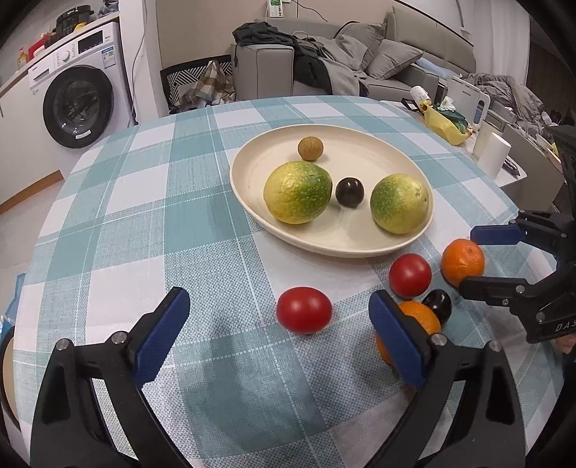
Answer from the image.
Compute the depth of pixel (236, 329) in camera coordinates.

Around 0.132 metres.

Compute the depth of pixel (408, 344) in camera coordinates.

Around 0.069 metres.

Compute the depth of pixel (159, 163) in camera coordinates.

Around 0.250 metres.

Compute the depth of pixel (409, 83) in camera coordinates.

Around 1.261 metres.

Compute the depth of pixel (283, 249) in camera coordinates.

Around 0.175 metres.

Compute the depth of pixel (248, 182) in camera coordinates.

Around 0.213 metres.

